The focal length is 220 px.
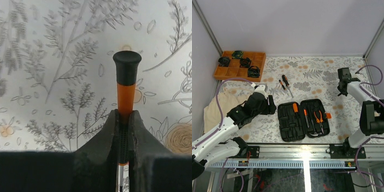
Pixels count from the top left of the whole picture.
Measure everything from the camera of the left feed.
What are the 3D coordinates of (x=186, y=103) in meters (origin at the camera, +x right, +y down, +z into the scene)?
(0.081, 0.007, 0.184)

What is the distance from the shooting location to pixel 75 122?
8.50 inches

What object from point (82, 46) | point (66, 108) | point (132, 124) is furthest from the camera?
point (66, 108)

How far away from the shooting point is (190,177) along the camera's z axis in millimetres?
30

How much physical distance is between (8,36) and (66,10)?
0.199ft

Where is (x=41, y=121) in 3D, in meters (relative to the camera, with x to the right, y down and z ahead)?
(-0.054, 0.026, 0.225)

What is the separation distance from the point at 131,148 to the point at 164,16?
12.8cm

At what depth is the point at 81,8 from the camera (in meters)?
0.184

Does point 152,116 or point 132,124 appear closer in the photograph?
point 132,124

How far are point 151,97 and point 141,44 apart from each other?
0.158 feet

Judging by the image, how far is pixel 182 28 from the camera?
16.7 cm

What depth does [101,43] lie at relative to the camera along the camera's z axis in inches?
7.40

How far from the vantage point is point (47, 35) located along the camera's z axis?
19.8cm

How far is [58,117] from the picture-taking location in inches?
8.62

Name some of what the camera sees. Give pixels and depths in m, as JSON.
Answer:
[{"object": "small screwdriver", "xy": [125, 92], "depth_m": 0.125}]

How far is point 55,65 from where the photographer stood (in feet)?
0.670

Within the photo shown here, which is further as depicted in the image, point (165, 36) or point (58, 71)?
point (58, 71)

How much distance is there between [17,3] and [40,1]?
0.85 inches
